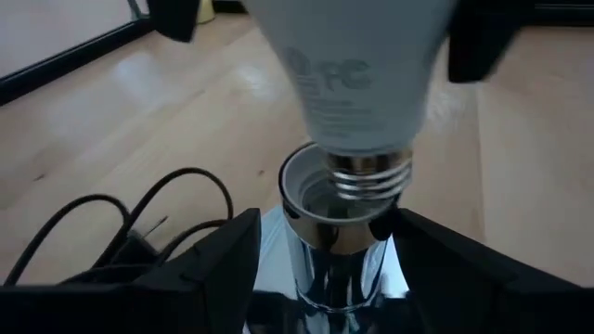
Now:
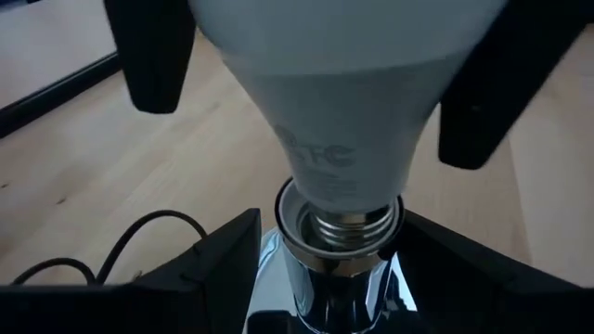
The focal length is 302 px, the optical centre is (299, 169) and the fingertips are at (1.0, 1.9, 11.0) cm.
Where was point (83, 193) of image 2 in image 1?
[65, 169]
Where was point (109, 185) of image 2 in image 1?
[91, 162]
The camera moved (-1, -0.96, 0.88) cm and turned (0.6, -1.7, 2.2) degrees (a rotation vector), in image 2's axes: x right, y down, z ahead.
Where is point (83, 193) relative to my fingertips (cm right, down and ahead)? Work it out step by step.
Match in image 1: (65, 169)
Lens distortion: small
Without the rotation = (65, 169) rotated by (-0.6, 1.7, -2.2) degrees = (79, 181)
Parallax in y = 181 - 193 = -12 px
Pixels from centre = 181 - 169 = 12 px
Depth = (focal length * move down - pixels from centre * move ahead) / parallax = (302 * (-0.96) - 12 * 0.88) / (-12) = (-289.92 - 10.56) / (-12) = -300.48 / (-12) = 25.0 cm
Right of the camera: about -18.1 cm
Down from the camera: about 2.0 cm
From the fingertips = (right, down, depth) - fingertips = (-18.1, 2.0, 25.0) - (1.0, 1.9, 11.0) = (-19.1, 0.1, 14.0) cm
Would the fingertips close on that exact spot? no
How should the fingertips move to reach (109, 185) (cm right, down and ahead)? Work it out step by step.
Match in image 1: (91, 162)
Lens distortion: small
Without the rotation = (91, 162) rotated by (-0.6, 1.7, -2.2) degrees = (104, 173)
Parallax in y = 173 - 185 = -12 px
Pixels from centre = 173 - 169 = 4 px
Depth = (focal length * move down - pixels from centre * move ahead) / parallax = (302 * (-0.96) - 4 * 0.88) / (-12) = (-289.92 - 3.52) / (-12) = -293.44 / (-12) = 24.5 cm
Right of the camera: about -15.6 cm
Down from the camera: about 1.3 cm
From the fingertips = (right, down, depth) - fingertips = (-15.6, 1.3, 24.5) - (1.0, 1.9, 11.0) = (-16.6, -0.6, 13.5) cm
Would the fingertips close on that exact spot? no
